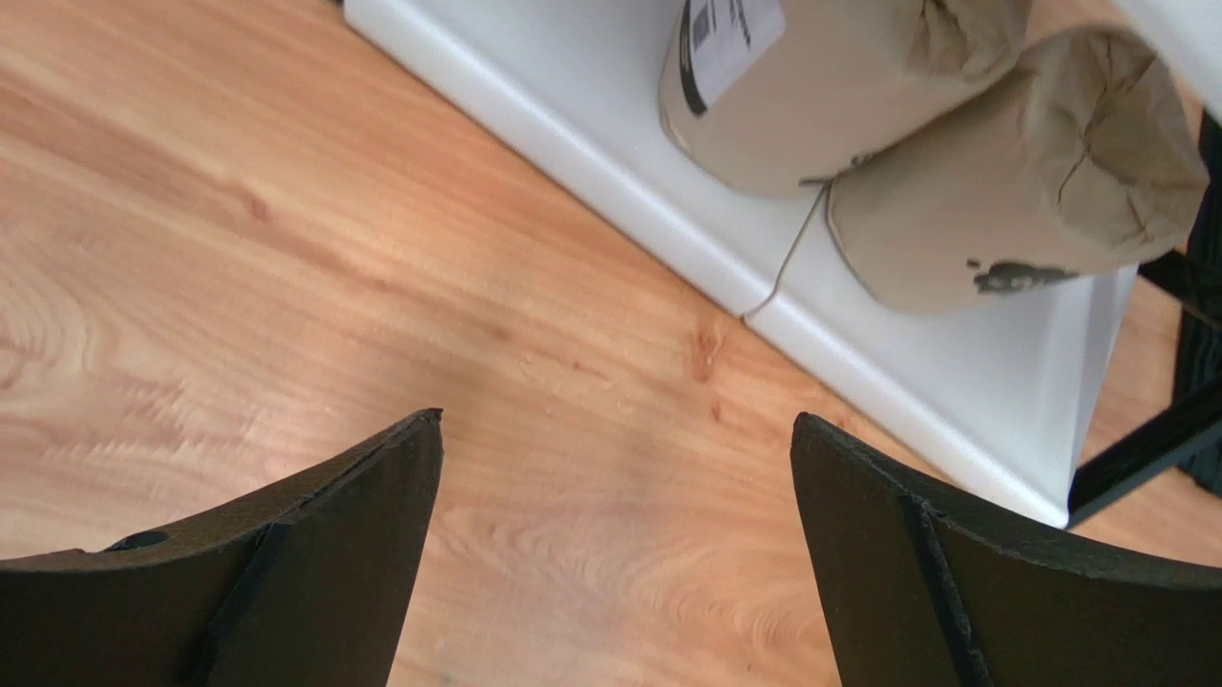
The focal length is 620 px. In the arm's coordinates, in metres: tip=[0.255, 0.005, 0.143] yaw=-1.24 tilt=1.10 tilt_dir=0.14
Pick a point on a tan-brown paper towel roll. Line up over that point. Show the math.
Tan-brown paper towel roll: pixel (1042, 189)
Spot straight below the gripper: (507, 443)
Gap right in the picture ≈ 0.166 m
Gap up in the picture ≈ 0.092 m
Picture right, in the arm's axes = (cos(yaw), sin(yaw)) = (cos(-1.24), sin(-1.24)) = (0.325, -0.946)
Picture up, in the arm's axes = (-sin(yaw), cos(yaw)) = (0.946, 0.325)
Move = gap right · picture right + gap up · picture up = 0.166 · (0.325, -0.946) + 0.092 · (0.946, 0.325) = (0.141, -0.127) m
Target = tip + move = (0.255, 0.005) + (0.141, -0.127) = (0.396, -0.122) m
Distance to move = √(0.141² + (-0.127)²) = 0.190 m
Lined up to begin with (within 0.02 m)? 0.190 ≥ 0.02, so no
